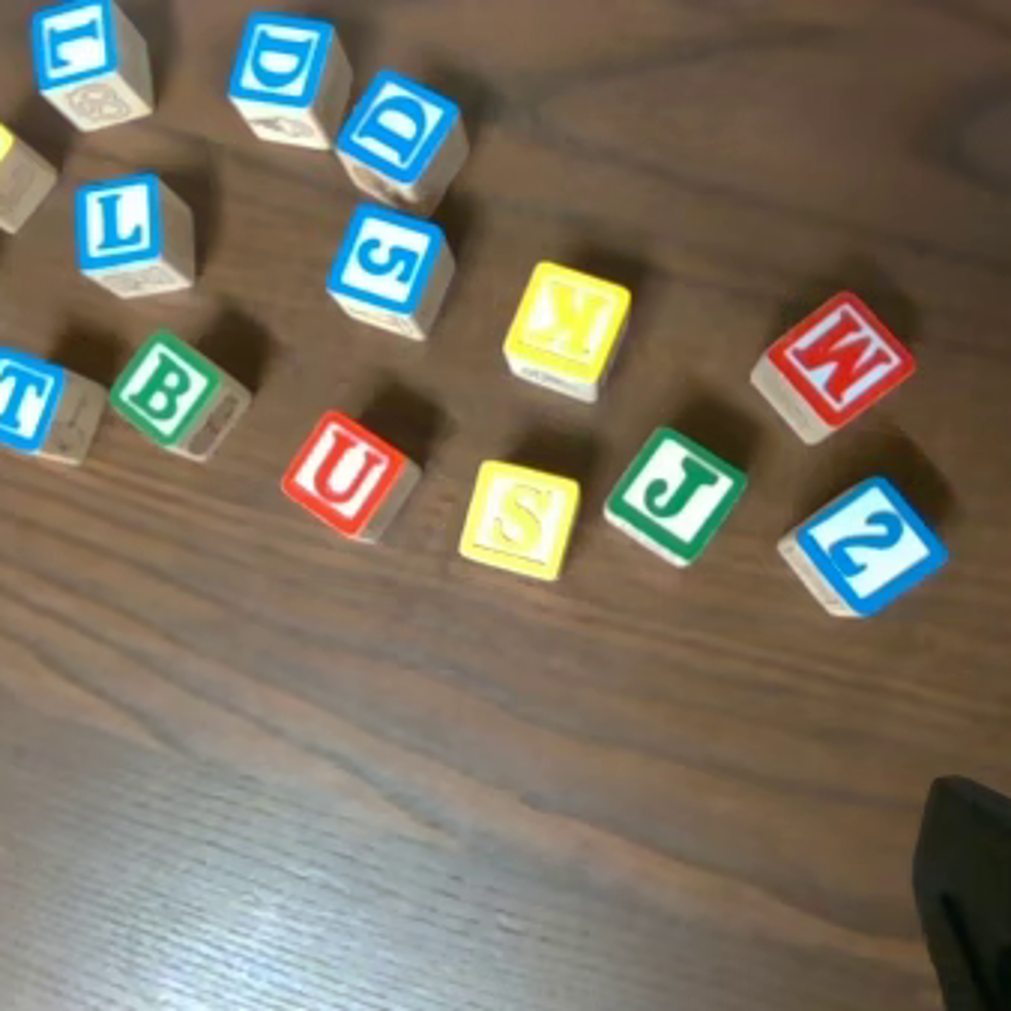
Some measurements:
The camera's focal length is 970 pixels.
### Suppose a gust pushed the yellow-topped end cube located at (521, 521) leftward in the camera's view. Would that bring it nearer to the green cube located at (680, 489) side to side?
no

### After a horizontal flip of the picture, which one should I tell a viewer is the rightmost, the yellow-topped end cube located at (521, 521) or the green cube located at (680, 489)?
the yellow-topped end cube

